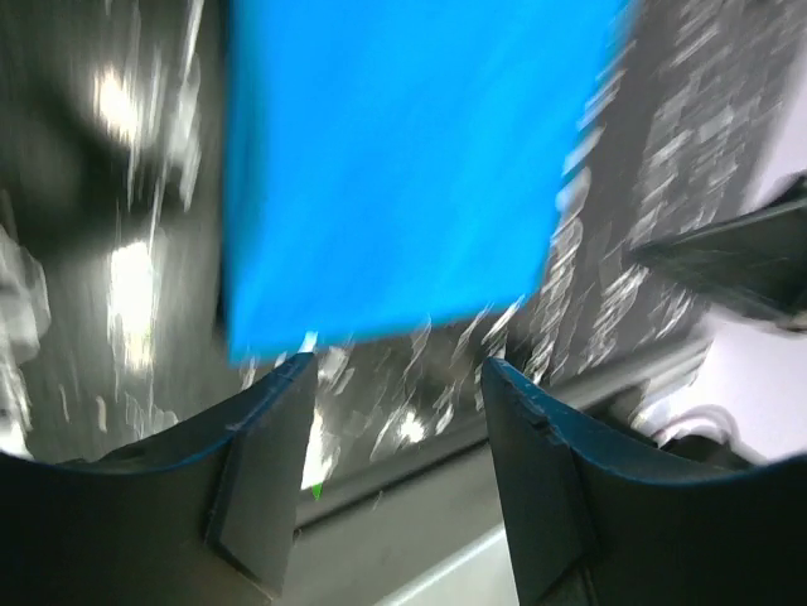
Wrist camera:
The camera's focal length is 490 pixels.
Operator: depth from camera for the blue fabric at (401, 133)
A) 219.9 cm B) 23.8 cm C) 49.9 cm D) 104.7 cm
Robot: B
